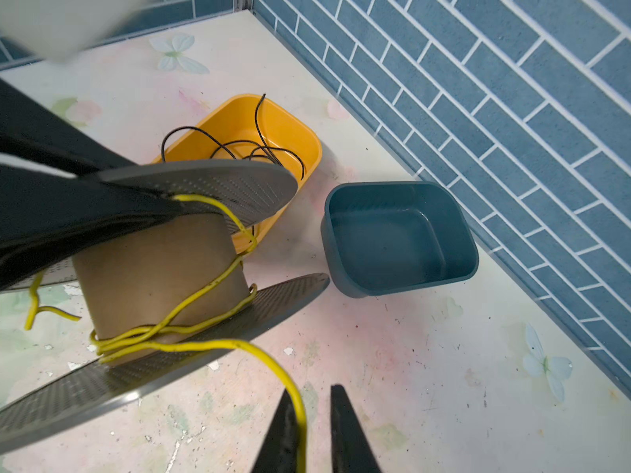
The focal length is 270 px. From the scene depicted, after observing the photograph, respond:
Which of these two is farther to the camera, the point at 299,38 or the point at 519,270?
the point at 299,38

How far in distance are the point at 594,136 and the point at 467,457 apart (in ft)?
1.460

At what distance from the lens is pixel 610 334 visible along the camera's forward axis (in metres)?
0.483

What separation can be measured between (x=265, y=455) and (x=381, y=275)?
0.391 metres

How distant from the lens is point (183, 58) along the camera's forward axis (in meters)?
0.511

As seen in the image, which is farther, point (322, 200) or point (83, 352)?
point (322, 200)

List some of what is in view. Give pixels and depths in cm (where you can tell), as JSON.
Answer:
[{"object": "yellow cables", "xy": [184, 305]}, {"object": "spool", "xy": [155, 262], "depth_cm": 13.0}]

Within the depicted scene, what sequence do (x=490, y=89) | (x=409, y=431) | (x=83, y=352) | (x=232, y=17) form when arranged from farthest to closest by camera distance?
(x=232, y=17) > (x=490, y=89) > (x=409, y=431) > (x=83, y=352)

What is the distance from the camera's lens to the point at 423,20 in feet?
1.447

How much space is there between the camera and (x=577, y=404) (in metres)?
0.446

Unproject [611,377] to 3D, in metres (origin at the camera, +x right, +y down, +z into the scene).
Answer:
(0.569, 0.254, 0.509)

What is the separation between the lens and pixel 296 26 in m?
0.613

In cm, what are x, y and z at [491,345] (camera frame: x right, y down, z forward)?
(29.3, 17.1, 44.4)

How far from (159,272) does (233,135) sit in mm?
370

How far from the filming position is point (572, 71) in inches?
14.02

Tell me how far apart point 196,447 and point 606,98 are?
62.8 cm

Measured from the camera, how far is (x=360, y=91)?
58.5cm

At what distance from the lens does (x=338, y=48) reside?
56.9 centimetres
